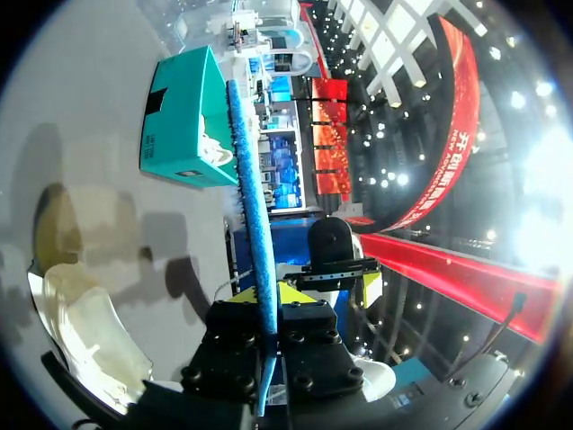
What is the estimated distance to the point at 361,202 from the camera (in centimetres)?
715.6

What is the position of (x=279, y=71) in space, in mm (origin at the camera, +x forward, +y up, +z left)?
(5009, 4755, 199)

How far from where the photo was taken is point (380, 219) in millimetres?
5709

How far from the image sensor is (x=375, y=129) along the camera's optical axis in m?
5.84

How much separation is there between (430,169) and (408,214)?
1413 millimetres

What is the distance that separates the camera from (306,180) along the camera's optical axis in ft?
23.31

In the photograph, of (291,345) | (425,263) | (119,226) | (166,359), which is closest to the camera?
(291,345)

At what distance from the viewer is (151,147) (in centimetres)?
28.7

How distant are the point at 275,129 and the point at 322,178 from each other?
8.471ft

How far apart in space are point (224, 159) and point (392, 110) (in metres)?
6.48

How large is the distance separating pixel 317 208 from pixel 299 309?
728.1cm

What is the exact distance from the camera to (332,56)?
231.22 inches

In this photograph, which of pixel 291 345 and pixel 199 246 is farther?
pixel 199 246

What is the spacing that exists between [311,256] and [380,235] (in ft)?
20.43

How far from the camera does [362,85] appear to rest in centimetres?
570.9

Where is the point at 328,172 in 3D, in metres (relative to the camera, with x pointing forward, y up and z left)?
(7.087, 1.639, -1.629)

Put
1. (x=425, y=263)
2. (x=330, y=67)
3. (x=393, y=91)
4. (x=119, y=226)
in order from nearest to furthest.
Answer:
(x=119, y=226) < (x=425, y=263) < (x=393, y=91) < (x=330, y=67)

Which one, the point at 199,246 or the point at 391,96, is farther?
the point at 391,96

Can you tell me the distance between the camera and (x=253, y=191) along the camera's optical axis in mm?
61

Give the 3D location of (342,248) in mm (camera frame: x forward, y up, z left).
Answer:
(268, -49, -82)

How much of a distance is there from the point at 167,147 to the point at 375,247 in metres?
6.17

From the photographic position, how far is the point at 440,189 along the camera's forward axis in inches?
139.24

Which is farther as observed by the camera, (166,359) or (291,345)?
(166,359)
